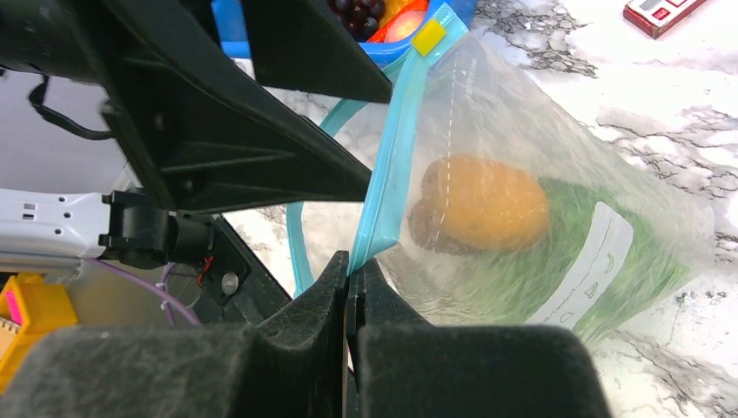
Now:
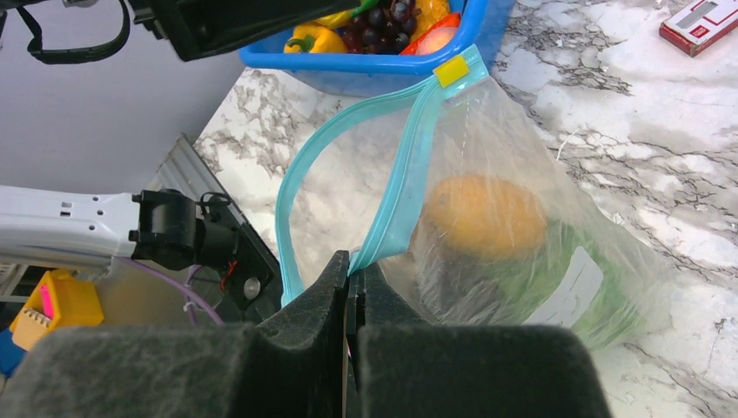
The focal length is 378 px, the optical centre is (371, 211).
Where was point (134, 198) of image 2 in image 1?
[104, 199]
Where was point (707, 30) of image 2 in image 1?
[668, 12]
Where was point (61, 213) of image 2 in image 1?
[23, 216]
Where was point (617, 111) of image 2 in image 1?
[584, 94]
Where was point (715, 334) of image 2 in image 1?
[677, 308]
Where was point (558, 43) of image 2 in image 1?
[526, 25]
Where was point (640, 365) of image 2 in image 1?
[609, 340]
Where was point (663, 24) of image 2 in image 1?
[627, 6]
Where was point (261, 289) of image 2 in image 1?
[239, 284]
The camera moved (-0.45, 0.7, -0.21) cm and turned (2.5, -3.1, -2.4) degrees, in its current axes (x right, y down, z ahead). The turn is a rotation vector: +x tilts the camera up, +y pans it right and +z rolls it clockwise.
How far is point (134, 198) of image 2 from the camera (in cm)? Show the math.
Same point in image 1: (104, 199)
Lens distortion: small
With the camera's turn undone = (104, 199) rotated by (-2.5, 3.1, 2.4) degrees = (134, 205)
Disparity in y = 205 - 198 = 7 px, too small to triangulate
Estimated depth: about 43.4 cm
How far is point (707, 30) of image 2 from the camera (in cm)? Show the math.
Same point in image 1: (668, 12)
Lens distortion: small
With the camera's turn undone = (668, 12) rotated by (-2.5, 3.1, 2.4) degrees = (704, 37)
Disparity in y = 37 - 30 = 7 px, too small to triangulate
Estimated depth: about 30.8 cm
